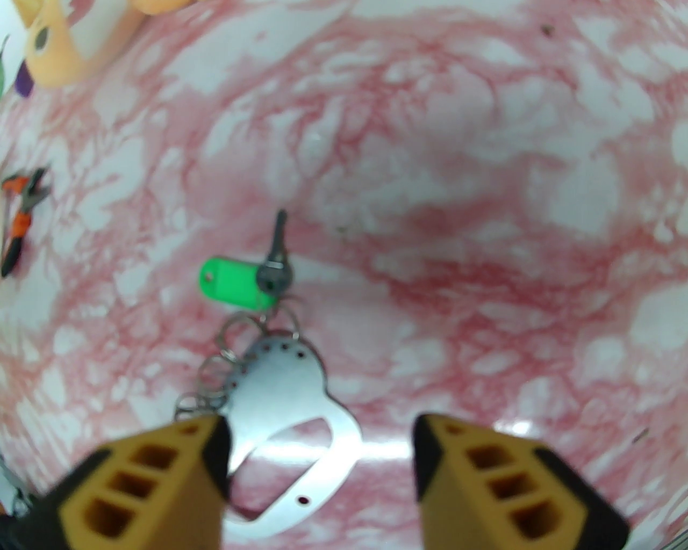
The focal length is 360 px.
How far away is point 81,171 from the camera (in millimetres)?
238

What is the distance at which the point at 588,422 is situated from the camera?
0.123m

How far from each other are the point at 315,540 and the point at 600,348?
19.2 cm

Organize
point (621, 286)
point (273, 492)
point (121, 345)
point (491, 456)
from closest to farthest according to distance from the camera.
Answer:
point (491, 456)
point (621, 286)
point (273, 492)
point (121, 345)

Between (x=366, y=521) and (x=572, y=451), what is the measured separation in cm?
11.8

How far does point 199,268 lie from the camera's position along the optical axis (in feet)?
0.630

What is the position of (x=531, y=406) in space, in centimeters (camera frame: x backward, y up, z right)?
(-13.5, -6.9, 9.8)

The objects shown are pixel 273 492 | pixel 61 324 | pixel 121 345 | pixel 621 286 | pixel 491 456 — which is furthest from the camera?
pixel 61 324

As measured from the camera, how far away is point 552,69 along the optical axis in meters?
0.133

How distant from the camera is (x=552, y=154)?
0.135m

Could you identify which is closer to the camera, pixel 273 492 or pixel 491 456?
pixel 491 456

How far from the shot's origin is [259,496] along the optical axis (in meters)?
0.178

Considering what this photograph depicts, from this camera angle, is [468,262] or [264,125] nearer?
[468,262]

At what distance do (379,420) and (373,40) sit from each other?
0.195 meters

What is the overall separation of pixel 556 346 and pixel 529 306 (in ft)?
0.081

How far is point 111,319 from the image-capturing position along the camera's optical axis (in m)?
0.217

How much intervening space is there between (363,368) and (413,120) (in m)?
0.119

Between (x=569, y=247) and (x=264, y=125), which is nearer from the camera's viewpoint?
(x=569, y=247)

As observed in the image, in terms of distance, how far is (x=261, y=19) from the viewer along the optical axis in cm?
18.7

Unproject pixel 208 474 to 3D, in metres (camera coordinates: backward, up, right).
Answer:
(-0.070, -0.051, -0.027)

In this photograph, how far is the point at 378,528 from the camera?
0.508 feet

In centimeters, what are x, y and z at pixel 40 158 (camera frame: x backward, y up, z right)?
(-27.1, 10.7, -29.8)

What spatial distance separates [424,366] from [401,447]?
0.044 meters
